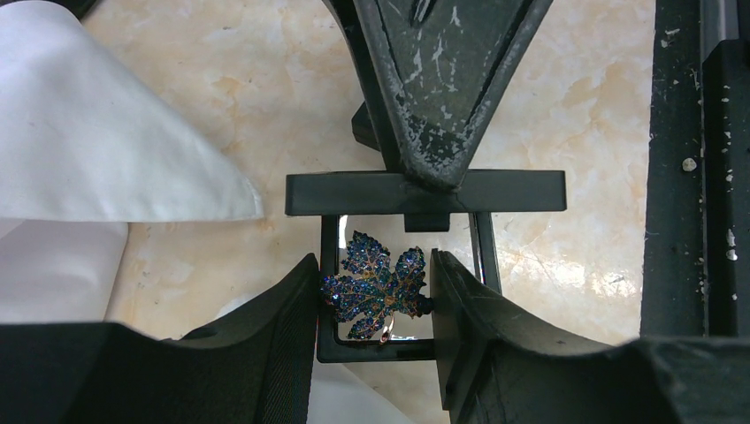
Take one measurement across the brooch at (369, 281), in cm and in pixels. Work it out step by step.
Real size ≈ 3.9 cm
Endpoints: (326, 300), (423, 258)
Apparent size = sqrt((423 - 326)^2 + (300 - 258)^2) = 106 px
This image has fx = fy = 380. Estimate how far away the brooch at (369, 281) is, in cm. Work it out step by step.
Distance from the camera = focal length * real size / apparent size = 380 * 3.9 / 106 = 14.0 cm
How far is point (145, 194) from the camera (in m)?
0.17
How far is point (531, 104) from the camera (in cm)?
24.3
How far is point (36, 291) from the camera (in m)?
0.18
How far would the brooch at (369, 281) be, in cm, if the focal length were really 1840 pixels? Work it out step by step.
Distance from the camera = focal length * real size / apparent size = 1840 * 3.9 / 106 = 67.7 cm
